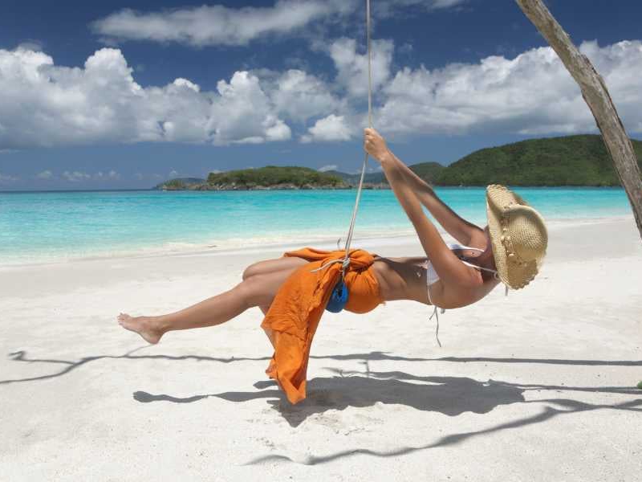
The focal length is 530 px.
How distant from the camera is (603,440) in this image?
2.41m

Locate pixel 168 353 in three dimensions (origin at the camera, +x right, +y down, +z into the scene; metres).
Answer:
(-1.09, 0.81, 3.79)

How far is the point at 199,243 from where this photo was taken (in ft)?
44.7

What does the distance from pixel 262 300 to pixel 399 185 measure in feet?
3.05

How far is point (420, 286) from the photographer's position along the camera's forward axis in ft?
9.08

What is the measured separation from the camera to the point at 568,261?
8.08 metres

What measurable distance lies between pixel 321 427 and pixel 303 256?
0.88 m

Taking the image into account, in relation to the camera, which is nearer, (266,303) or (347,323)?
(266,303)

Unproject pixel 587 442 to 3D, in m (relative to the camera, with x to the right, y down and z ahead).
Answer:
(1.18, 0.89, 2.40)

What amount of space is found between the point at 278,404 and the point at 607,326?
3075 mm

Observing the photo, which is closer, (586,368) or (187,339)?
(586,368)

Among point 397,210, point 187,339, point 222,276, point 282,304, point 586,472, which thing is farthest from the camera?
point 397,210

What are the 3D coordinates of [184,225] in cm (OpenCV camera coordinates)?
(-501, -57, 1933)

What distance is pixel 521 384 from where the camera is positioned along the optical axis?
3247 millimetres

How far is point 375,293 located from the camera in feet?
9.06

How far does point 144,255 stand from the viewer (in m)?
11.1

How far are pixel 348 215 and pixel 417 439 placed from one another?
23.4 m

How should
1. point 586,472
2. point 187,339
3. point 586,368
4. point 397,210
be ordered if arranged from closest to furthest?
point 586,472 → point 586,368 → point 187,339 → point 397,210

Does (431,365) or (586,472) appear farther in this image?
(431,365)

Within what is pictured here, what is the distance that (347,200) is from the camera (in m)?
47.5

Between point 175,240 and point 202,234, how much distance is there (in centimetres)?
164

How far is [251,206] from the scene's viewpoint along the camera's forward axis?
34477 millimetres

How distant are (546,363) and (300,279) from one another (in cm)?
197
